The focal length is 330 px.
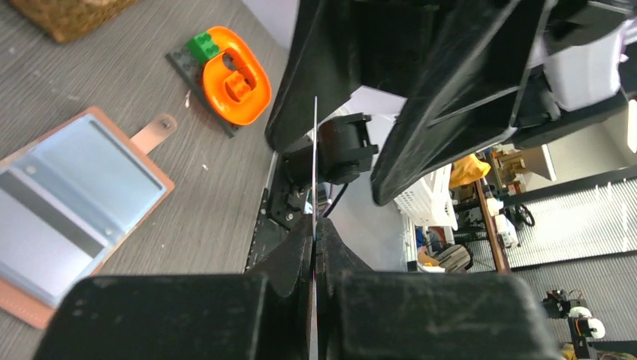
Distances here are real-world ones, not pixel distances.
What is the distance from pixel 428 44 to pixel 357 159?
10.95 inches

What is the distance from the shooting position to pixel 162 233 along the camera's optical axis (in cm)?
32.4

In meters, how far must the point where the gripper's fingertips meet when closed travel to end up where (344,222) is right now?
0.495

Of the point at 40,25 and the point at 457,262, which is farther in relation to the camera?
the point at 457,262

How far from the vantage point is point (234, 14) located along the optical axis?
0.545 m

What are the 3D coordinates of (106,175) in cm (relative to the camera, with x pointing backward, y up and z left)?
(-28.8, 0.4, 19.0)

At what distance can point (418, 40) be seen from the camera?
0.161 metres

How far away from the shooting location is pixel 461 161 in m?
1.638

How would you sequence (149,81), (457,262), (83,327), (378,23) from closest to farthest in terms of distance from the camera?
(83,327)
(378,23)
(149,81)
(457,262)

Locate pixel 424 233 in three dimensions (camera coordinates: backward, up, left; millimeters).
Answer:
(-3522, -575, -1155)

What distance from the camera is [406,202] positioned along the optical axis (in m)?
0.848

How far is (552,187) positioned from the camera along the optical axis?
393.8cm

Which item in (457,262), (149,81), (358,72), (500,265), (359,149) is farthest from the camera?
(457,262)

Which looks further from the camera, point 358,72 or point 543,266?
point 543,266

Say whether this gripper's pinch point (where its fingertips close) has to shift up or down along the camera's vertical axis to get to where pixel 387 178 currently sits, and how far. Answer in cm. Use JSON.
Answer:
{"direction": "up", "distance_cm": 1.9}

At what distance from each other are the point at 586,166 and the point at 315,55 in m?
4.838

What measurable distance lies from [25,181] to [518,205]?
4.532 meters

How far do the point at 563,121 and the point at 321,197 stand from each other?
36.8 centimetres

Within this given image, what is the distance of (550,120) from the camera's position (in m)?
0.410

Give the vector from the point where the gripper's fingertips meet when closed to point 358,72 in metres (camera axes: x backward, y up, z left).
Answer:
(-0.043, 0.083, -0.027)

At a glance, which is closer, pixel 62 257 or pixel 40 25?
pixel 62 257

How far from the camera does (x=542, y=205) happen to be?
12.706ft

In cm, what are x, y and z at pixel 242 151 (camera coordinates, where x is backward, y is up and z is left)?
(-45.9, 4.1, 10.8)

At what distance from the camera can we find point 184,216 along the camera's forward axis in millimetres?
350

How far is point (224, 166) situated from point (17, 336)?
0.253 metres

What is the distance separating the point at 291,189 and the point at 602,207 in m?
4.430

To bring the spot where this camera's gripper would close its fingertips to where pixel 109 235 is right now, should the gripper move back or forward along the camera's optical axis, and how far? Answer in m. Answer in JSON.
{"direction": "forward", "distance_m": 0.127}
